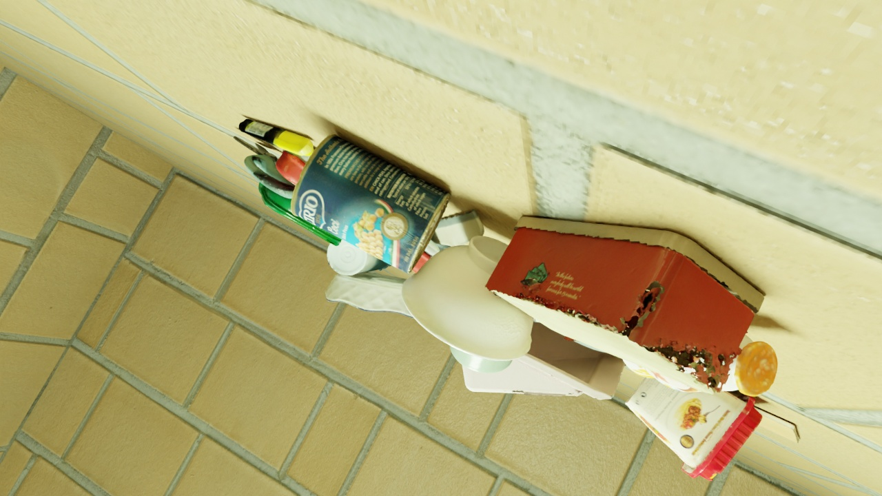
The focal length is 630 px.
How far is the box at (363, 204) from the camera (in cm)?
69.6
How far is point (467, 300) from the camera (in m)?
0.486
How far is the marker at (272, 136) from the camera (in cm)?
63.5
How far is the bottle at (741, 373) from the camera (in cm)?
44.4
